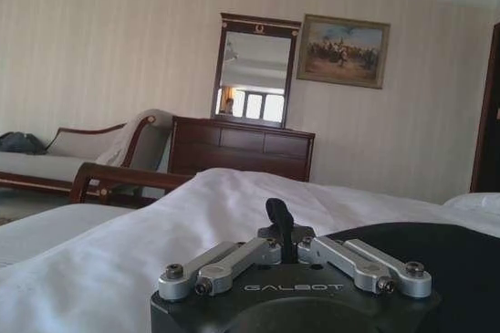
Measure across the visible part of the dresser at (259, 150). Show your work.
True size ≈ 114.8 cm
Endpoints: (171, 145), (311, 154)
Apparent size = √((311 - 171)² + (154 - 145)²) = 140 px
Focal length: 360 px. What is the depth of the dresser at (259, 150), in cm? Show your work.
Depth = focal length × true size / apparent size = 360 × 114.8 / 140 = 295.2 cm
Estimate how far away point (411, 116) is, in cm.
338.6
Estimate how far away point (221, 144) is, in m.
2.94
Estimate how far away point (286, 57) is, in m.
3.35
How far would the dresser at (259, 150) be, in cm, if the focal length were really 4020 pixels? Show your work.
Depth = focal length × true size / apparent size = 4020 × 114.8 / 140 = 3296.4 cm
